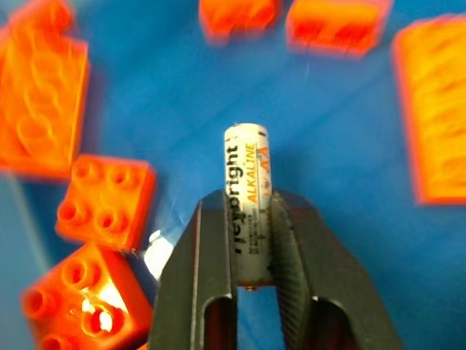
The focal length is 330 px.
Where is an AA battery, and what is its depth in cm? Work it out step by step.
Pixel: (248, 195)
Endpoints: (247, 123), (250, 287)
Size in pixels = √((250 - 247)² + (287 - 123)²) = 164 px
True size ≈ 4.9 cm
Depth = focal length × true size / size in pixels = 330 × 4.9 / 164 = 9.9 cm
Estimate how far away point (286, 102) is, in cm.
13.1
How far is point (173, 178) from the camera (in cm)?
13.1
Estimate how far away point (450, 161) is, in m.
0.099
